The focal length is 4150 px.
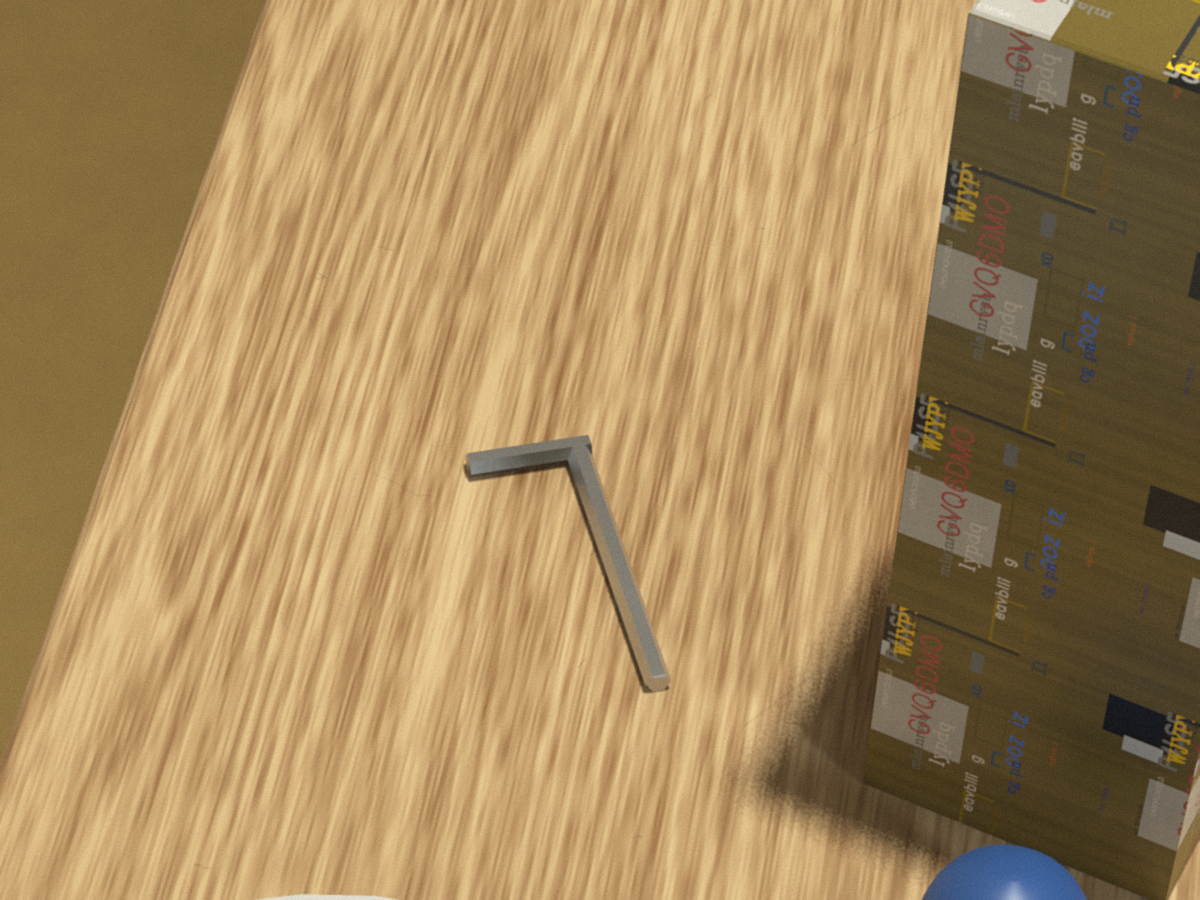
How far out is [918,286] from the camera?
978 millimetres

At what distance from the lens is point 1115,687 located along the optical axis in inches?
32.08

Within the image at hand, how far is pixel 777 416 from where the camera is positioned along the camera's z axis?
94.6 centimetres

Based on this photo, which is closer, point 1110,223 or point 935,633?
point 1110,223

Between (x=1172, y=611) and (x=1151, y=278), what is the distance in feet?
0.268

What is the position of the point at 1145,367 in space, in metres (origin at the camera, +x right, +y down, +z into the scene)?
(0.099, -0.015, 0.756)

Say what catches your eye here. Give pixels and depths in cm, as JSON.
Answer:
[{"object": "hex key", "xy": [601, 531], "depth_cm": 91.2}]

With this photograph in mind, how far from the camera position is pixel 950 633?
82.7 centimetres

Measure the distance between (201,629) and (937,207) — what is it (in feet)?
0.720

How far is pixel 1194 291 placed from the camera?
739 millimetres

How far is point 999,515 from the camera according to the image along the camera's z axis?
0.799 metres

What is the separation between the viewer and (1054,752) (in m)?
0.836

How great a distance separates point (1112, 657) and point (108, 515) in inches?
9.26

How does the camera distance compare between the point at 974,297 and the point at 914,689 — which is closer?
the point at 974,297

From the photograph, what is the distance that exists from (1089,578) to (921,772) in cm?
7.9

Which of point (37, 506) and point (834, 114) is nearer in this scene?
point (834, 114)

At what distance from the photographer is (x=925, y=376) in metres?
0.784

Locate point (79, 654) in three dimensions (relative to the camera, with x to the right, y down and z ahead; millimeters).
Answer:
(-111, 44, 887)
